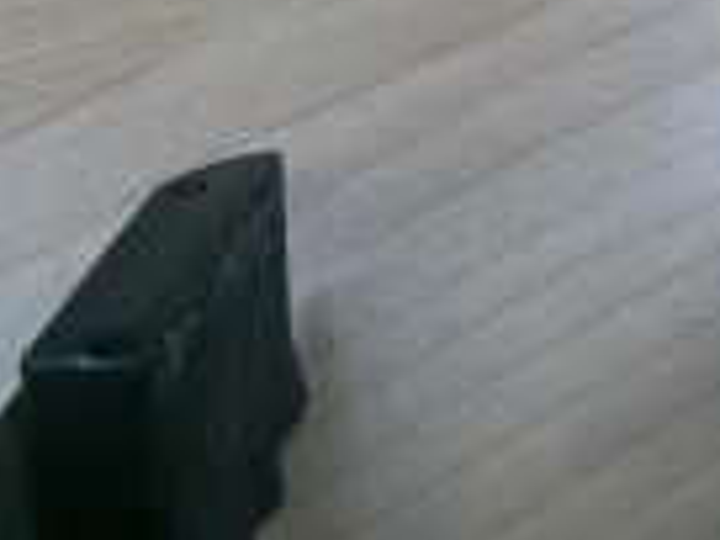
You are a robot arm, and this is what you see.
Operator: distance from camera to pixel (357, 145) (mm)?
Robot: 120
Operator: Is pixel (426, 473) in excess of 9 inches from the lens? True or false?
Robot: False.
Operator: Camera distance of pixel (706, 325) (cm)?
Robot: 10.9
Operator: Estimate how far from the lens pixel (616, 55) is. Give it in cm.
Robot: 12.1
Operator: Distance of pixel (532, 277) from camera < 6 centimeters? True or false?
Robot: False.
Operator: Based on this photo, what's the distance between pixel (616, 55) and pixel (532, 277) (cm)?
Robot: 2.8
